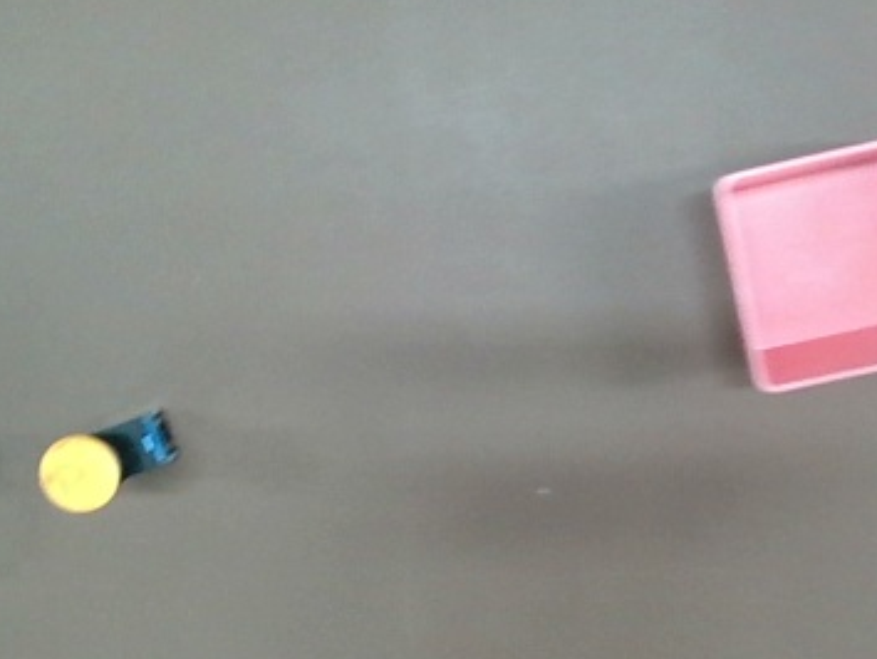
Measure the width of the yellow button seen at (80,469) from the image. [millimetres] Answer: 40 mm
